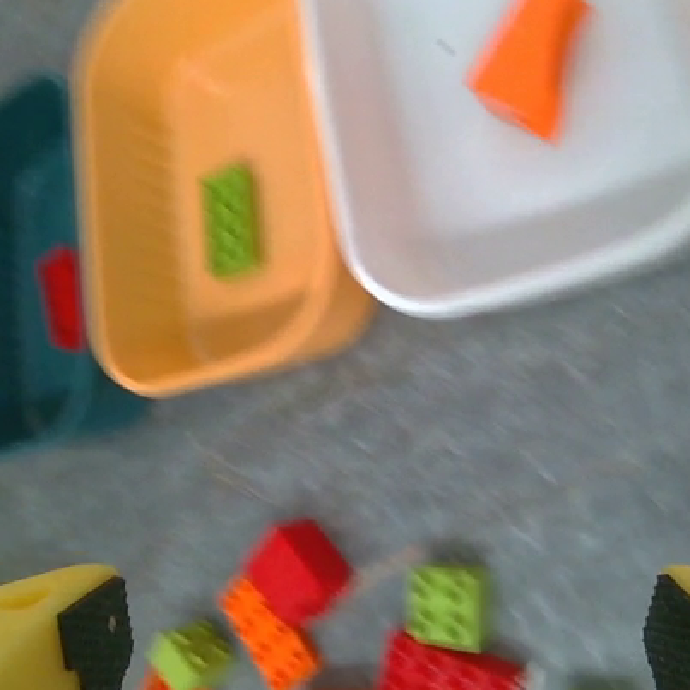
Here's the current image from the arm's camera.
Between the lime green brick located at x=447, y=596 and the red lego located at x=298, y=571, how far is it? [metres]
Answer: approx 0.075m
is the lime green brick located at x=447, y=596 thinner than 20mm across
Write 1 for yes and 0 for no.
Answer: 0
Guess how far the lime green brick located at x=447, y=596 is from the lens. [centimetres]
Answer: Estimated at 29.6cm.
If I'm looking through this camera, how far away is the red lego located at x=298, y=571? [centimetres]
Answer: Roughly 32.4cm from the viewpoint.
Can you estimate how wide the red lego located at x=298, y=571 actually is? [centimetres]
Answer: I'd estimate 4.2cm.
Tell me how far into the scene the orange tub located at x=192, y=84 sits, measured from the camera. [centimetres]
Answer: About 43.5cm.
